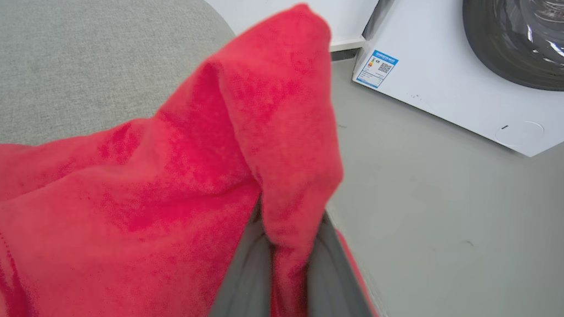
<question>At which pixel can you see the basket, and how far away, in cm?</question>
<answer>I don't see any basket in this image.</answer>
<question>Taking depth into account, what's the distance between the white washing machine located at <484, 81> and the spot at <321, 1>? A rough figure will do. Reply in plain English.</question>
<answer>The estimated distance from the spot at <321, 1> to the white washing machine located at <484, 81> is 49 cm.</answer>
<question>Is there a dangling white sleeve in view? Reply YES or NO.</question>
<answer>NO.</answer>
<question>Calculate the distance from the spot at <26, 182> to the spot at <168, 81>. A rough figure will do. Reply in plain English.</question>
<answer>Taking depth into account, the spot at <26, 182> and the spot at <168, 81> are 13 cm apart.</answer>
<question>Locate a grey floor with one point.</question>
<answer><456, 218></answer>
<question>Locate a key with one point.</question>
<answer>I don't see a key.</answer>
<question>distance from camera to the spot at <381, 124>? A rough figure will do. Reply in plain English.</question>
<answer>The range from the camera to the spot at <381, 124> is 78 cm.</answer>
